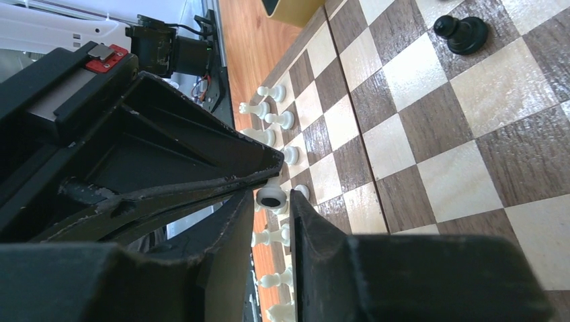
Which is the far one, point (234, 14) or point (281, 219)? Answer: point (234, 14)
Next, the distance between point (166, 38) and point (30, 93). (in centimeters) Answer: 41.1
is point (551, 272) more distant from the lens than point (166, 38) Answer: no
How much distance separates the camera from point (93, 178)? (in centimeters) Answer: 11.2
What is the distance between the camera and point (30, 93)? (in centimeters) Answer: 9.4
